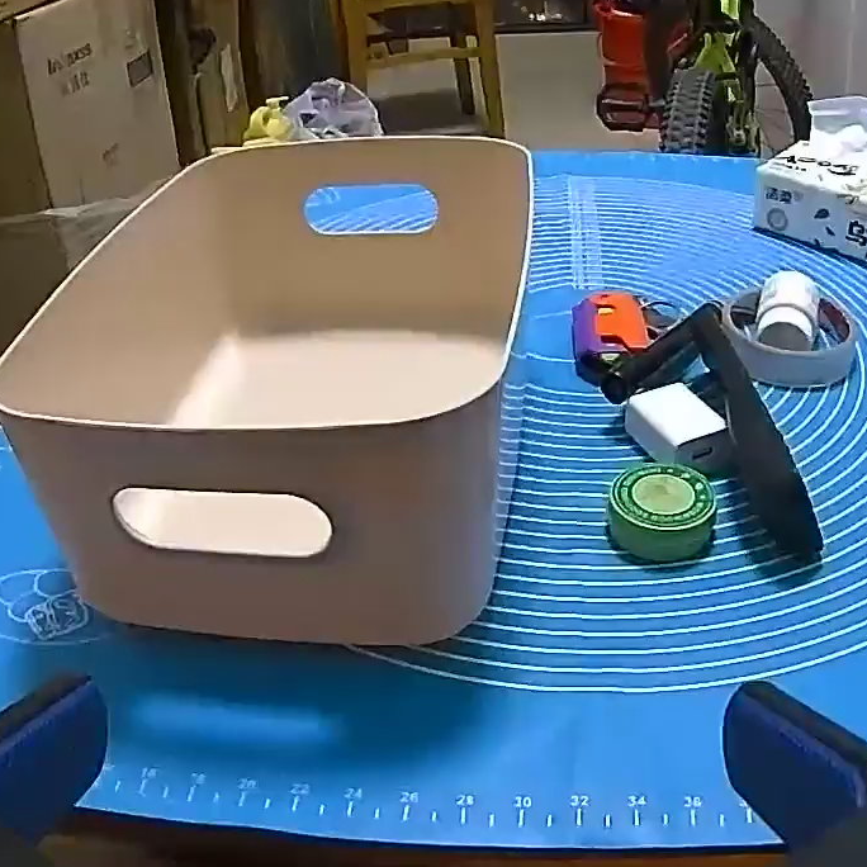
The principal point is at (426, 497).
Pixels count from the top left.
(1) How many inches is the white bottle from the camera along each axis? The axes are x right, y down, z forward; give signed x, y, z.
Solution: (8.1, -3.4, 19.9)
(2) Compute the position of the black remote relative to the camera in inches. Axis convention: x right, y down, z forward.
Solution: (6.0, -0.3, 15.7)
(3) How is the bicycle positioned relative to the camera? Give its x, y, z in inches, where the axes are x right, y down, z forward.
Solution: (14.8, -22.5, 45.1)
